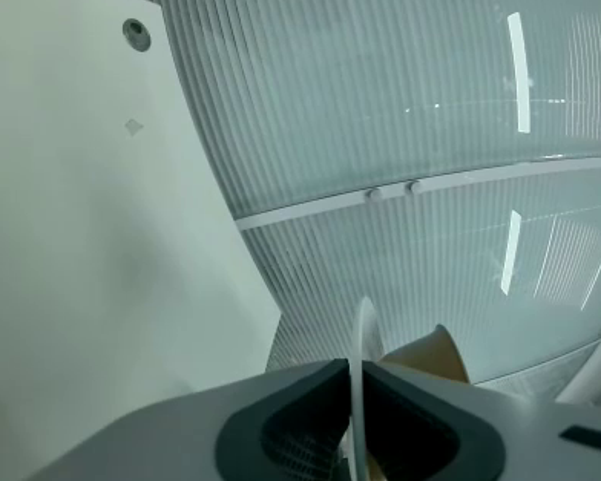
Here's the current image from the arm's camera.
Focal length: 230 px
### Who's closer to the camera, the point at column 311, row 354 or the point at column 419, row 169?
point at column 419, row 169

### Tell which is farther away: the point at column 161, row 374 or the point at column 289, row 299.
point at column 289, row 299

### Length of the straight line joining the point at column 311, row 354 and the point at column 411, row 219, in centimetres?
65.9

### Work out how far the point at column 419, row 169 is from the point at column 161, row 374. Give it in centimetres.
62.5

### Find which of the point at column 364, row 74 and the point at column 411, row 219 lies farther from the camera.
point at column 411, row 219

